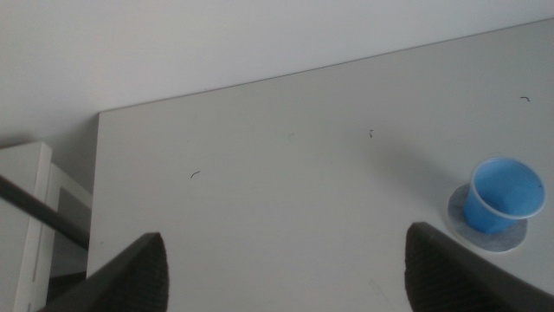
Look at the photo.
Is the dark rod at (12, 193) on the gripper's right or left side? Left.
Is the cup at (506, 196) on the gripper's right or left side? Right.
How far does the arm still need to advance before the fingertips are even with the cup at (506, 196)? 292 mm.
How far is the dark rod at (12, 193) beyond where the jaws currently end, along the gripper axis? 288 mm.
